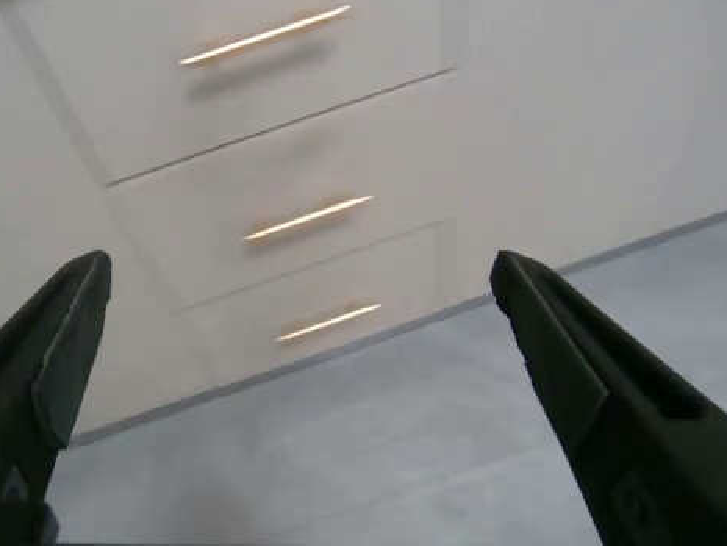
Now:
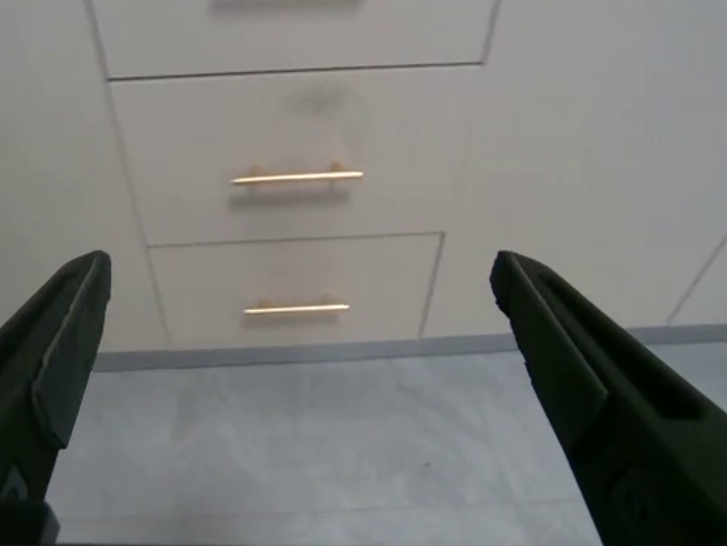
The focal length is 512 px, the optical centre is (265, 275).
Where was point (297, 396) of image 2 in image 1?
[346, 395]
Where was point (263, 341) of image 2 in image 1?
[300, 354]
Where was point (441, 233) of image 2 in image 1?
[442, 221]
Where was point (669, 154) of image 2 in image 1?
[632, 94]
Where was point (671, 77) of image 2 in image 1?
[621, 32]
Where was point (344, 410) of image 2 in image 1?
[392, 396]
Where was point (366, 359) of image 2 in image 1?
[396, 341]
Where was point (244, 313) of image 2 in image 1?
[277, 341]
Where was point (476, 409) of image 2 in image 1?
[508, 361]
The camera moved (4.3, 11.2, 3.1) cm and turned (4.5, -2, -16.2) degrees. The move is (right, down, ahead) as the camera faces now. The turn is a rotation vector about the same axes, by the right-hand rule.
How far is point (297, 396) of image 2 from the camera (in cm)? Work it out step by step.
Same point in image 1: (346, 395)
Lens distortion: small
Corrected for the turn = (346, 395) rotated by (-4.5, 2, 16.2) degrees = (323, 460)
Parallax in y = 460 - 396 = 64 px
Pixels from centre = 460 - 275 = 185 px
Depth = (focal length * move down - pixels from centre * move ahead) / parallax = (512 * 11.2 - 185 * 3.1) / 64 = (5734.4 - 573.5) / 64 = 5160.9 / 64 = 80.6 cm
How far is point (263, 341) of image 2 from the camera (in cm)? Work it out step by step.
Same point in image 1: (300, 354)
Lens distortion: small
Corrected for the turn = (300, 354) rotated by (-4.5, 2, 16.2) degrees = (289, 405)
Parallax in y = 405 - 341 = 64 px
Pixels from centre = 405 - 275 = 130 px
Depth = (focal length * move down - pixels from centre * move ahead) / parallax = (512 * 11.2 - 130 * 3.1) / 64 = (5734.4 - 403) / 64 = 5331.4 / 64 = 83.3 cm
